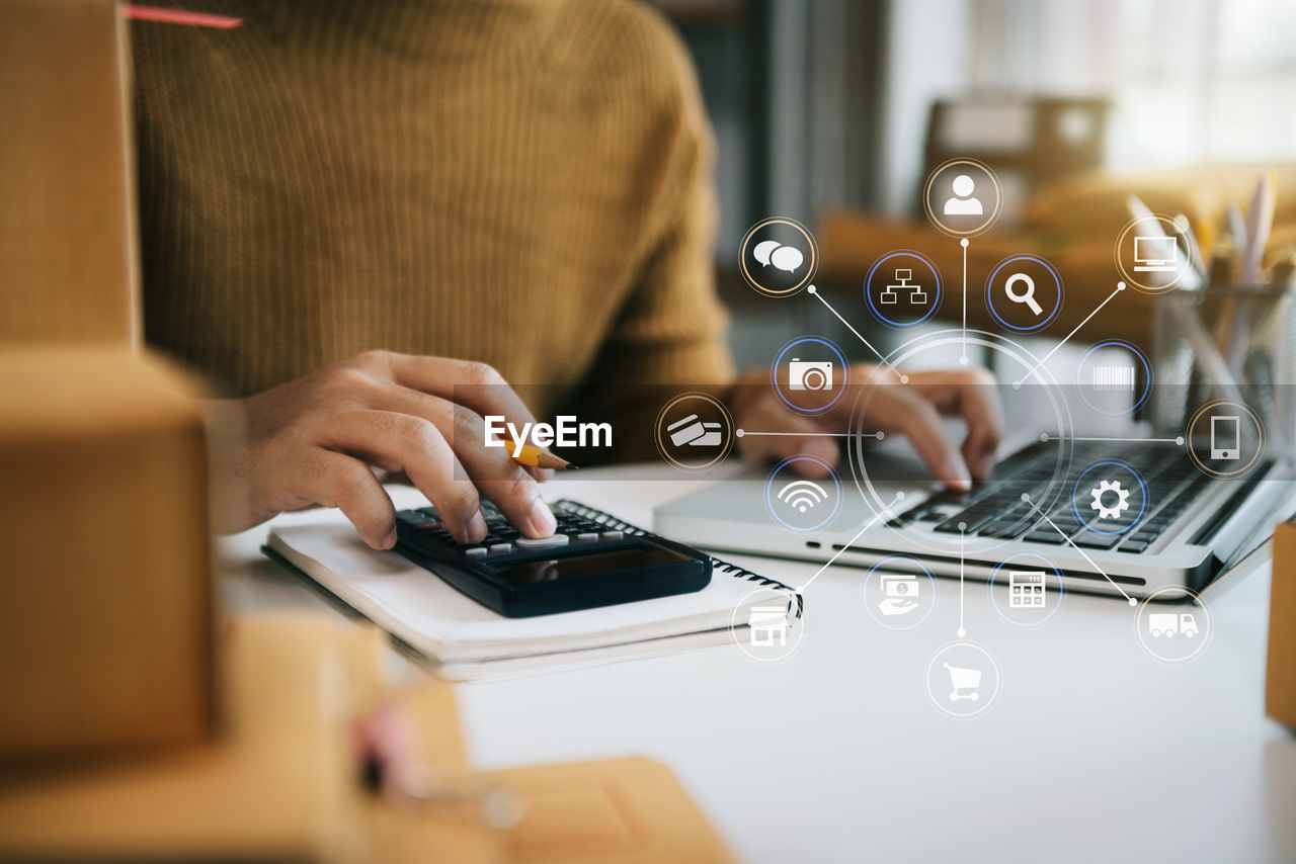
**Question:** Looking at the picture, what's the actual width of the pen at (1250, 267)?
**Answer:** 9 millimetres

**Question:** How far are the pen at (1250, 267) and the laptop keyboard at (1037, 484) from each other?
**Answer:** 176 millimetres

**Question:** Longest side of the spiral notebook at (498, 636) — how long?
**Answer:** 214 millimetres

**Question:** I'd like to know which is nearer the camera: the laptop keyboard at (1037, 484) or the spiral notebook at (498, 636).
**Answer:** the spiral notebook

